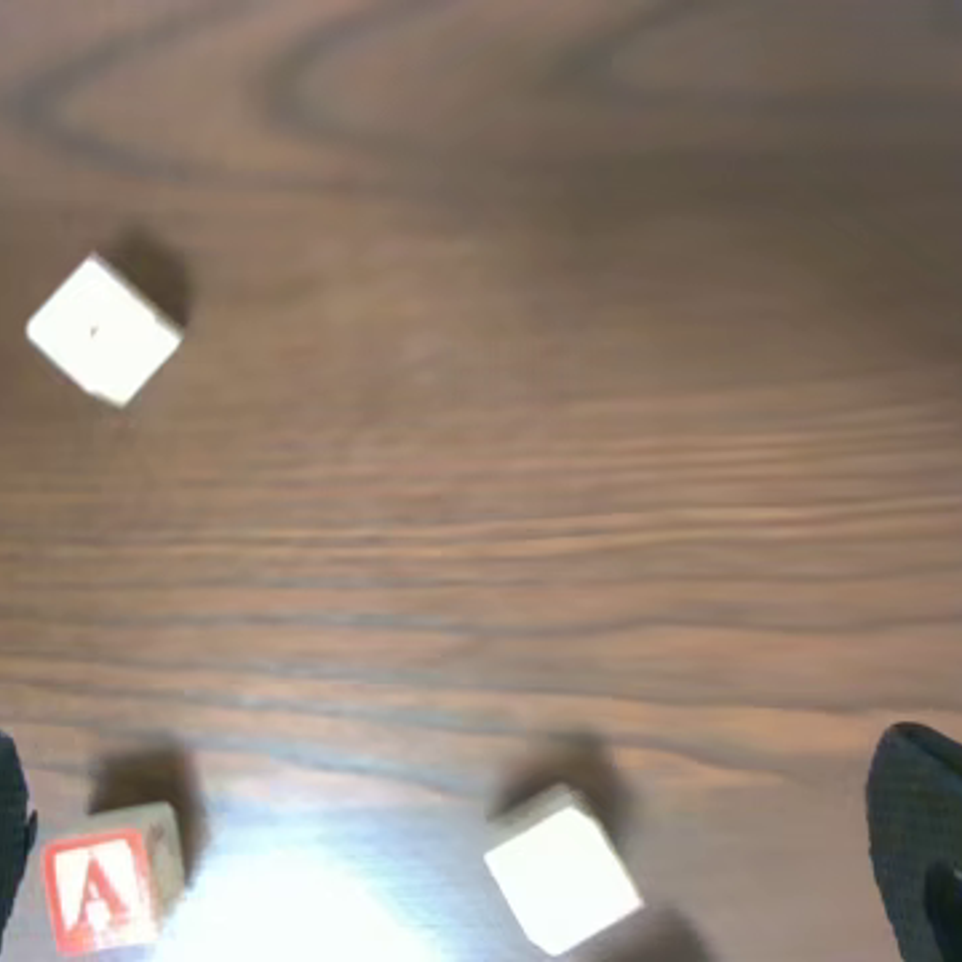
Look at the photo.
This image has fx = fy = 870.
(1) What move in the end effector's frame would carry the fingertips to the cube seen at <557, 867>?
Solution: Right 3.5 cm, down 13.5 cm and forward 10.9 cm.
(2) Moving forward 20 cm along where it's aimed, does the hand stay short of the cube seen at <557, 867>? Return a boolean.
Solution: False
